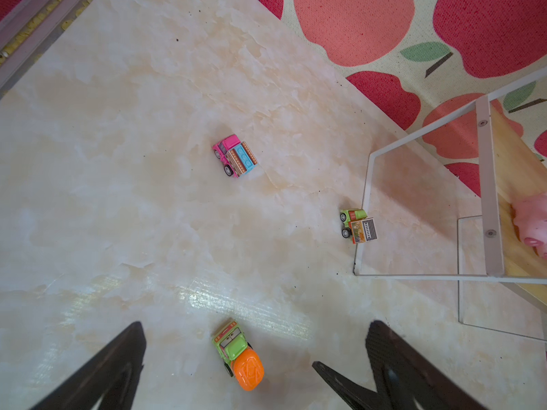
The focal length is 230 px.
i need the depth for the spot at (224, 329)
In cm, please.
23.4 cm.
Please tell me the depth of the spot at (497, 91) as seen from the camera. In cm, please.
28.2 cm.
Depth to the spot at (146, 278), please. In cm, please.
21.1 cm.
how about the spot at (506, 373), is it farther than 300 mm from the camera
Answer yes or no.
Yes.
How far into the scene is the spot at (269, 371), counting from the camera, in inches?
10.1 in.
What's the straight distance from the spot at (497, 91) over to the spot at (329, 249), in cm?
26.1 cm.
